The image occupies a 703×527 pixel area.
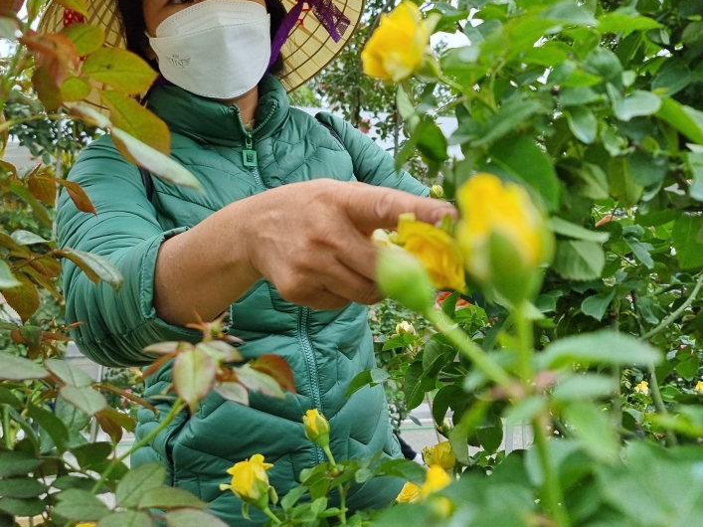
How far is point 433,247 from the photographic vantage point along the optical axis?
1.05 feet

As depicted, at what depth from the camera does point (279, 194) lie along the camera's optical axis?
569mm

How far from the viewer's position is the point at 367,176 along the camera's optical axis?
1273mm

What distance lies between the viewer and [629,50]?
1.56 feet

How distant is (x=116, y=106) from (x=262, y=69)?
0.76 meters

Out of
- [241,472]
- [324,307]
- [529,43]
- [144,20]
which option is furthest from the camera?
[144,20]

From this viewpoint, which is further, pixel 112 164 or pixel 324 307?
pixel 112 164

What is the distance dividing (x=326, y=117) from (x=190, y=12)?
304 mm

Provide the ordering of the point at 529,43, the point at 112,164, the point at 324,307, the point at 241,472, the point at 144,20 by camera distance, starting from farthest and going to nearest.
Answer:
the point at 144,20, the point at 112,164, the point at 324,307, the point at 241,472, the point at 529,43

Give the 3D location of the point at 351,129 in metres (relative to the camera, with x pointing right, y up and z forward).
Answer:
(0.00, 0.25, 1.30)

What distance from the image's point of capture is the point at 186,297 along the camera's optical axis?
0.72 meters

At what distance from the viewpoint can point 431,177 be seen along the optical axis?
42 centimetres

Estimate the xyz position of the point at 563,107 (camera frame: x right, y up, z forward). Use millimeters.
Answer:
(110, 81, 372)

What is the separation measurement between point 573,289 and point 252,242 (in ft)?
0.85

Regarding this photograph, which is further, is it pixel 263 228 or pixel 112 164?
pixel 112 164

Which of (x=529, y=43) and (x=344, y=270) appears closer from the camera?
(x=529, y=43)

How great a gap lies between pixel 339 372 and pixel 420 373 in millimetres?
477

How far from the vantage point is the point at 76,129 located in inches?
86.3

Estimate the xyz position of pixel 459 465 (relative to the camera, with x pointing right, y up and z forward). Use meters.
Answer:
(0.08, -0.15, 0.55)

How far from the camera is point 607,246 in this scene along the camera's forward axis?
55cm

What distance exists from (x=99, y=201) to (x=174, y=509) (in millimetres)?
598

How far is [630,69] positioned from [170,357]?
1.19ft

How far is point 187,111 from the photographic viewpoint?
1.09m
